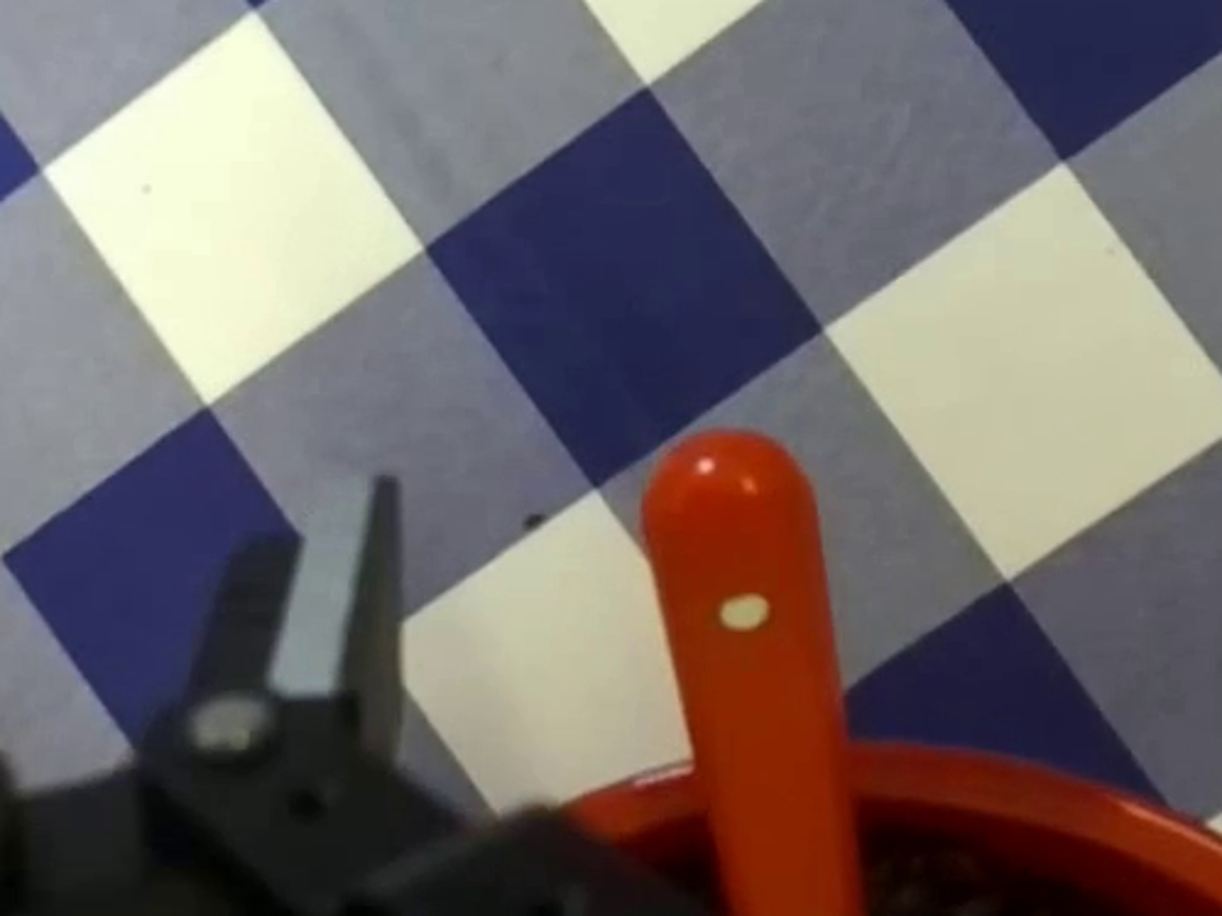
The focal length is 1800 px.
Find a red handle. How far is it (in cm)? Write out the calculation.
Pixel: (733, 537)
Edges: (682, 707), (839, 680)
Span in the image = sqrt((839 - 682)^2 + (707 - 680)^2) = 159 px
Physical span: about 1.6 cm
Depth = focal length * physical span / span in the image = 1800 * 1.6 / 159 = 18.1 cm
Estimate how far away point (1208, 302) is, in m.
0.248
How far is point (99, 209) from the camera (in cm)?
26.8
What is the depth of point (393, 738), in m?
0.133
